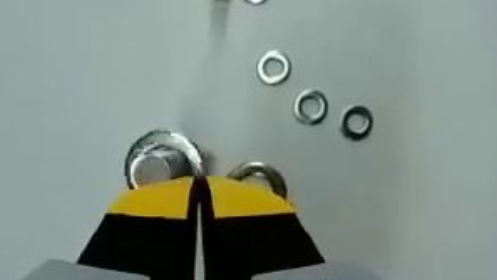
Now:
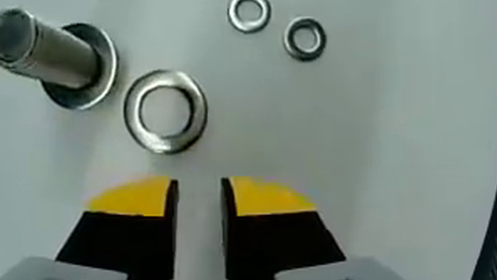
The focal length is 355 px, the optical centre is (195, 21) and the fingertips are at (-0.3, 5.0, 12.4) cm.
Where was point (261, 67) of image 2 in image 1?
[325, 151]
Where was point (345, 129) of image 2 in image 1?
[393, 188]
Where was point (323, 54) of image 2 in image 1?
[372, 132]
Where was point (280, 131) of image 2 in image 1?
[343, 198]
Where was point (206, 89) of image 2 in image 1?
[284, 177]
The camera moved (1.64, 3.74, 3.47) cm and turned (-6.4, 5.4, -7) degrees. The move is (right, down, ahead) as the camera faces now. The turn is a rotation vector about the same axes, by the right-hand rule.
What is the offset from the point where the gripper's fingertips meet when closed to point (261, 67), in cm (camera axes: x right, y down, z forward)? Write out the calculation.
Same point in image 1: (325, 151)
Lens distortion: too large to triangulate
Depth ~ 15.2 cm
Right of the camera = (x - centre x) * depth / focal length = (261 - 195) * 15.2 / 355 = 2.8 cm
Down from the camera = (y - centre y) * depth / focal length = (67 - 21) * 15.2 / 355 = 2.0 cm
From the fingertips = (right, down, depth) - fingertips = (2.8, 2.0, 15.2) - (-0.3, 5.0, 12.4) = (3.1, -3.0, 2.8) cm
If I closed now, would that point be between the fingertips? no
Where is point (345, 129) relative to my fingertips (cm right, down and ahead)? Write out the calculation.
Same point in image 1: (393, 188)
Lens distortion: too large to triangulate
Depth ~ 14.2 cm
Right of the camera ~ 6.6 cm
Down from the camera ~ 4.8 cm
From the fingertips = (right, down, depth) - fingertips = (6.6, 4.8, 14.2) - (-0.3, 5.0, 12.4) = (6.9, -0.2, 1.8) cm
If I closed now, would that point be between the fingertips? no
